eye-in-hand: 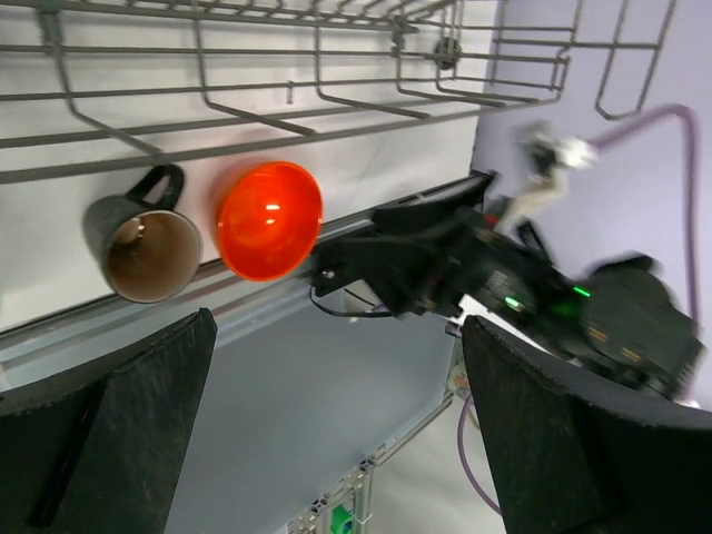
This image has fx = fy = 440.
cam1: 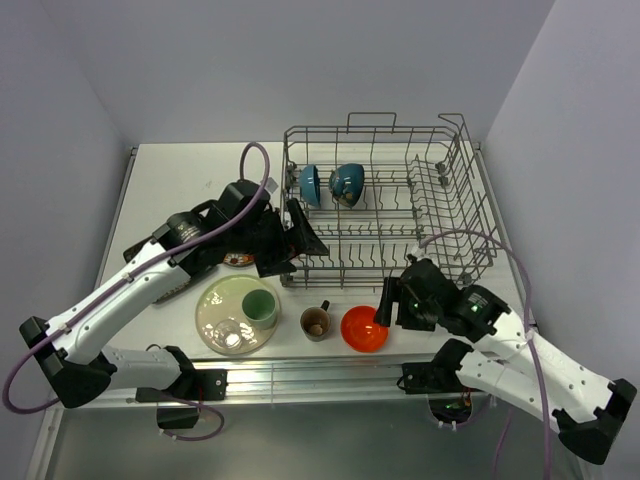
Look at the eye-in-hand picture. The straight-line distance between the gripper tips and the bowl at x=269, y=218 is 11 inches.
